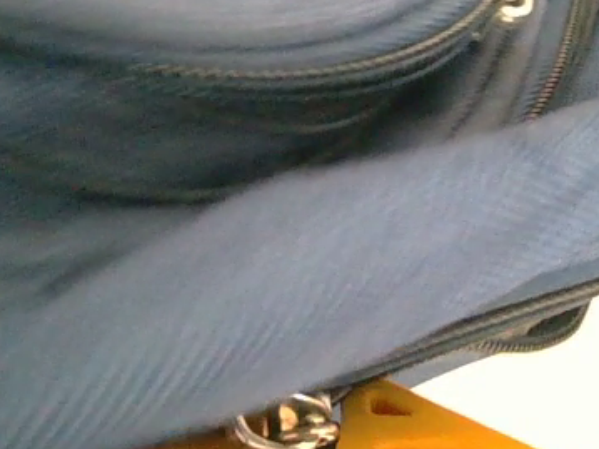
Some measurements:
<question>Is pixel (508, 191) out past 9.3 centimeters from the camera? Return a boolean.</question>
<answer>False</answer>
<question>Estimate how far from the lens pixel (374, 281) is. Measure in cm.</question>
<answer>7 centimeters</answer>
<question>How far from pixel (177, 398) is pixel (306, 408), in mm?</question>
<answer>22 millimeters</answer>
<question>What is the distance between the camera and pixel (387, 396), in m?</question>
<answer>0.08 meters</answer>
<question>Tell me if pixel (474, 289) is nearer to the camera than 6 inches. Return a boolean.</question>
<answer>True</answer>
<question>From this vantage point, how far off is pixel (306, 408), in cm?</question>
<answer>8 centimeters</answer>
